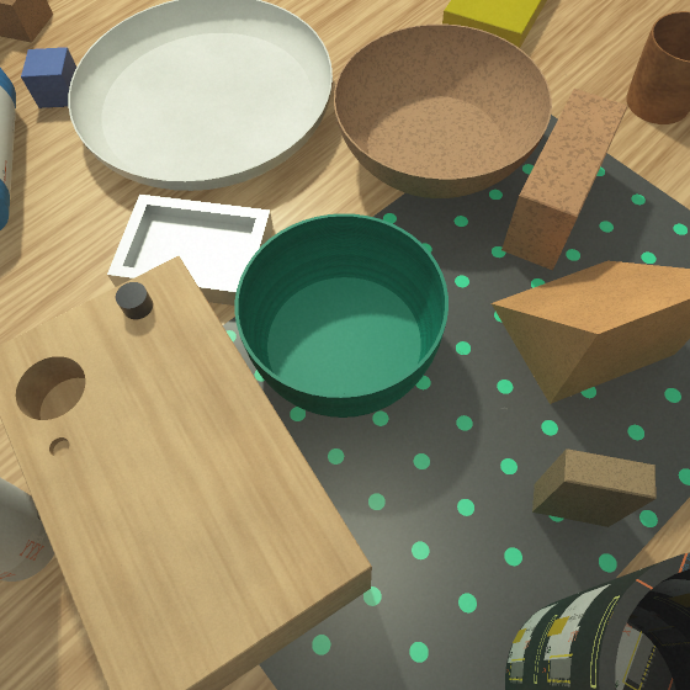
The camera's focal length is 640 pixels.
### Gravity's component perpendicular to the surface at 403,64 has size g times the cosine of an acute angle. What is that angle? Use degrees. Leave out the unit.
61

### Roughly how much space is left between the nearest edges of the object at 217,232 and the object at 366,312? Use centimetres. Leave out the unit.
1

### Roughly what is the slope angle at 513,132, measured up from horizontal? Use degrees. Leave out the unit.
50

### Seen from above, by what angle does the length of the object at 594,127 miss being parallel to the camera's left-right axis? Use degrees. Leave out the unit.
62

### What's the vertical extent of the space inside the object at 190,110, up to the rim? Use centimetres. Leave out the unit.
2

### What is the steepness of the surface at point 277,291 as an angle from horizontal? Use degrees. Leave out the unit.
72

